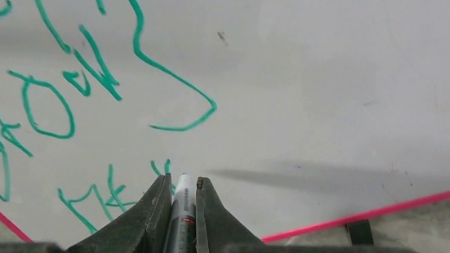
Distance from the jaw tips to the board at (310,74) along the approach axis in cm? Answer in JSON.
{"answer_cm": 5.7}
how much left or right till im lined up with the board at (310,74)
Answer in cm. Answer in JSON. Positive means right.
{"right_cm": 6.1}
